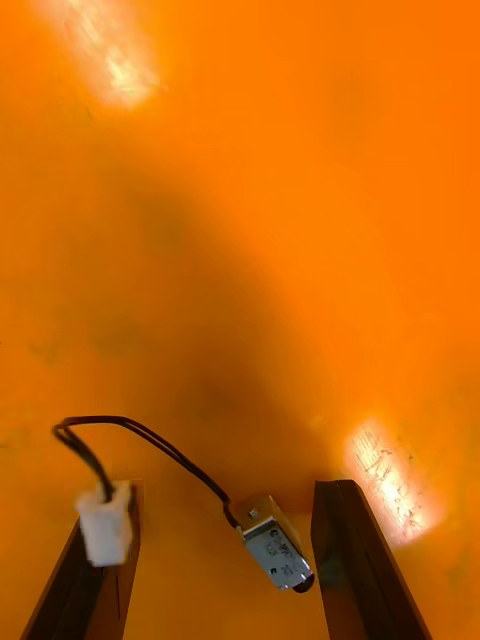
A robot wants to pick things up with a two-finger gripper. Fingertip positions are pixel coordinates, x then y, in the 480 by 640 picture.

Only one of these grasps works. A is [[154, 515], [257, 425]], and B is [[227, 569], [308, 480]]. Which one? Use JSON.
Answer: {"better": "B", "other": "misses"}

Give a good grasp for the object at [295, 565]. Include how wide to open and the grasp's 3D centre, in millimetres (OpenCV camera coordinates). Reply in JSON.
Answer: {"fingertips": [[228, 572], [328, 495]], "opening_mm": 35, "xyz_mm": [13, 60, 104]}

